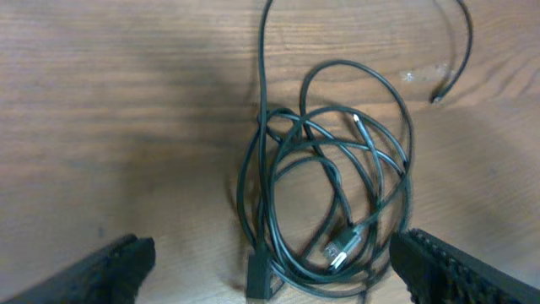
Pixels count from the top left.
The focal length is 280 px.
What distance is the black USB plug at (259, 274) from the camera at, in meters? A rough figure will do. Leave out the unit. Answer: 0.16
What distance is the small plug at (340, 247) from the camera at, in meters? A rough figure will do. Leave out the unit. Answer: 0.20
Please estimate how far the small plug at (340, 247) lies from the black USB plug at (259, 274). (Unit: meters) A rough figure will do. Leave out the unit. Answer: 0.07
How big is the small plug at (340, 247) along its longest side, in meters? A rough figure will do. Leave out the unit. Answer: 0.03
